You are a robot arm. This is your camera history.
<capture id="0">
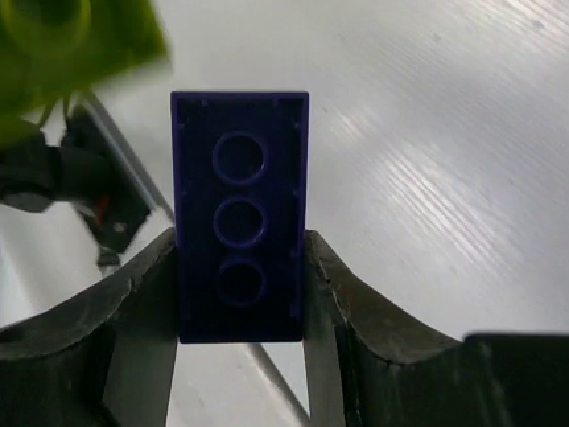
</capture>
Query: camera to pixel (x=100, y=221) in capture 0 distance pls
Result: ~59.7 cm
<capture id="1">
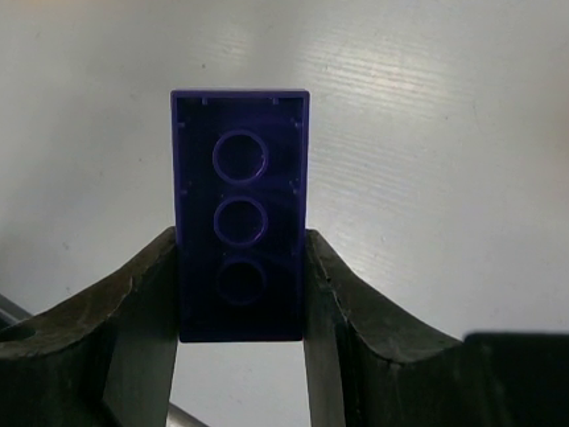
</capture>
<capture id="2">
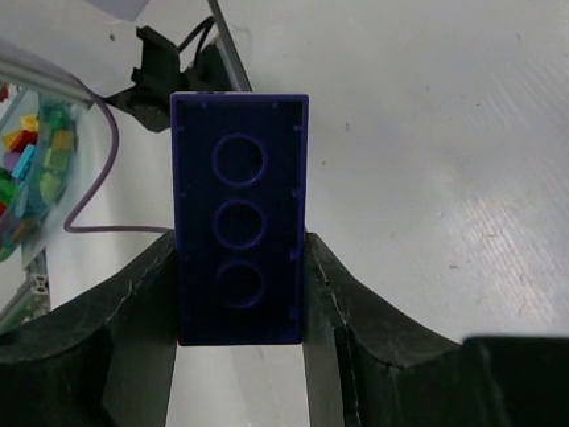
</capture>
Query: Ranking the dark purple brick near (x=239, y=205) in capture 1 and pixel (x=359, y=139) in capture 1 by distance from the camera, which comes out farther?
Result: Pixel (x=359, y=139) in capture 1
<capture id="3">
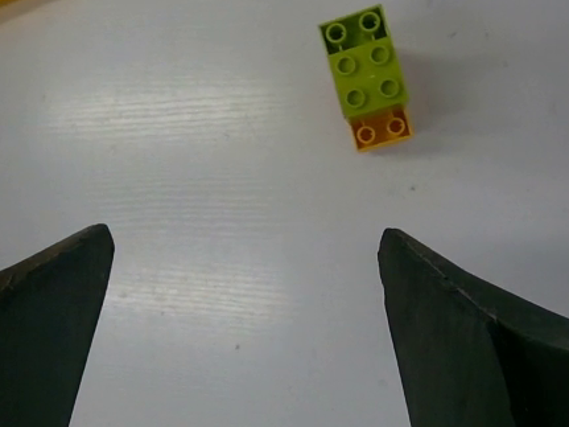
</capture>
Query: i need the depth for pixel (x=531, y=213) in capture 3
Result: ~32.3 cm
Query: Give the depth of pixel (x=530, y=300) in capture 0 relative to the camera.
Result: ~31.6 cm
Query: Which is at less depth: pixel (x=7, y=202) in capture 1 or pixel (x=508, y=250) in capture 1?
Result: Pixel (x=508, y=250) in capture 1
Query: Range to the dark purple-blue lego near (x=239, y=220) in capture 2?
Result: ~12.6 cm
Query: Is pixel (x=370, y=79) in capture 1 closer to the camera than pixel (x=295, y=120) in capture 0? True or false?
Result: False
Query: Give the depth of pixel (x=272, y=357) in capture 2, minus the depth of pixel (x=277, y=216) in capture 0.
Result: 37.3 cm
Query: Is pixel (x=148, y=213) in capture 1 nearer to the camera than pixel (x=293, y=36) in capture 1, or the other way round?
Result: Pixel (x=293, y=36) in capture 1
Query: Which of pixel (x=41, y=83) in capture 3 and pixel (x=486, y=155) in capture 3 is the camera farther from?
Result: Pixel (x=41, y=83) in capture 3
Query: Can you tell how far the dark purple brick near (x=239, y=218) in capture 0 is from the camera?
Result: ~12.6 cm
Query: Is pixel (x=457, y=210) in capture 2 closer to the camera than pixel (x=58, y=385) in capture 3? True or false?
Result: False
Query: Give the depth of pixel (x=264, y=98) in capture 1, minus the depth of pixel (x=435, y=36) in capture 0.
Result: -23.0 cm
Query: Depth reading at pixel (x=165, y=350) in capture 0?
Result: ~11.7 cm
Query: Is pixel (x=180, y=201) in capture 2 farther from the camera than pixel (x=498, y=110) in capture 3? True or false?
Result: False
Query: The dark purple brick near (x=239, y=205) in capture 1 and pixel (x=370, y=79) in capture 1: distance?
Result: ~25.7 cm
